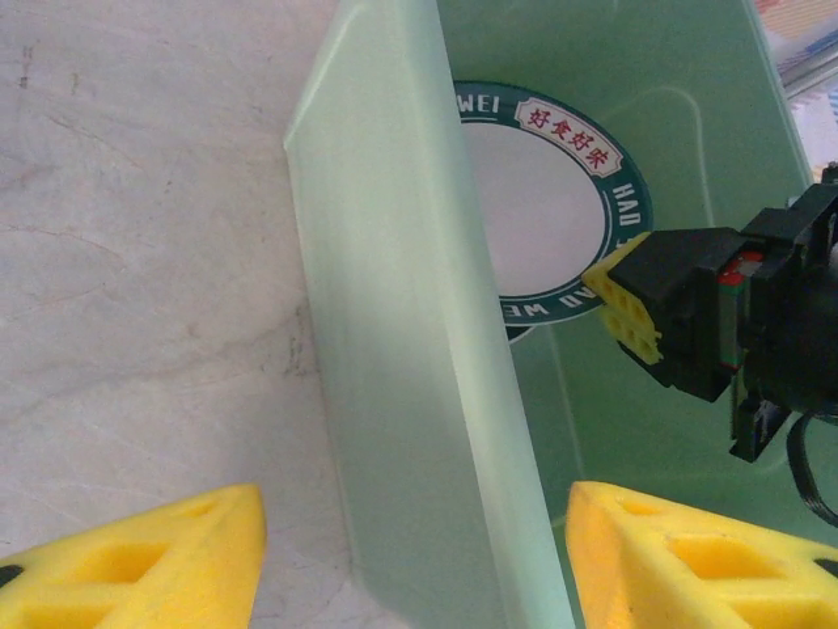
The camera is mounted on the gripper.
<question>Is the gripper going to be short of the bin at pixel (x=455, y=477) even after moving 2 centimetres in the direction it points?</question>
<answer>yes</answer>
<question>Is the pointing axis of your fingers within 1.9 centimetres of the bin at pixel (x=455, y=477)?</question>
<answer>no</answer>
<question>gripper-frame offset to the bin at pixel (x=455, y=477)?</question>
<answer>right by 1.3 centimetres / down by 4.5 centimetres / forward by 5.6 centimetres</answer>
